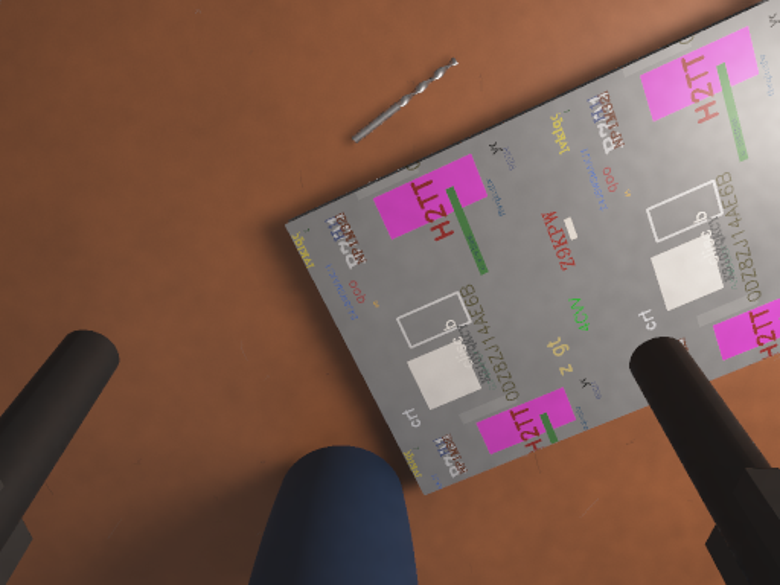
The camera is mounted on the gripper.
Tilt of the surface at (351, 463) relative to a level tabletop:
86 deg
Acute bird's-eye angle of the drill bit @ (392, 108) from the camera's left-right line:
37 deg
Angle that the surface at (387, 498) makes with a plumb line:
3 deg
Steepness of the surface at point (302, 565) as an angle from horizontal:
90 deg
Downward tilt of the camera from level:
73 deg
